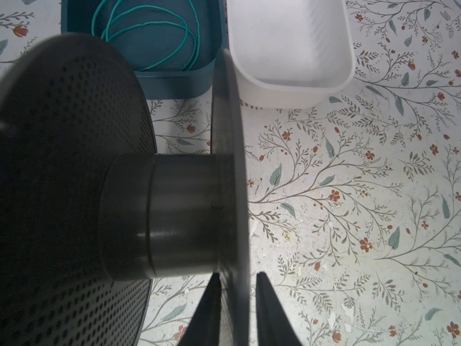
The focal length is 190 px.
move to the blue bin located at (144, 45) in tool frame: left 12.6 cm, up 11.6 cm and forward 25.5 cm
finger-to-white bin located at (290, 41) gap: 34.6 cm
